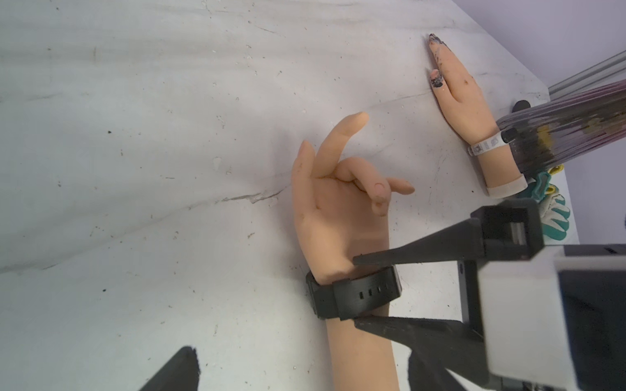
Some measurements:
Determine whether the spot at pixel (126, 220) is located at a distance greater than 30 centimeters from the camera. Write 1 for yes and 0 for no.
0
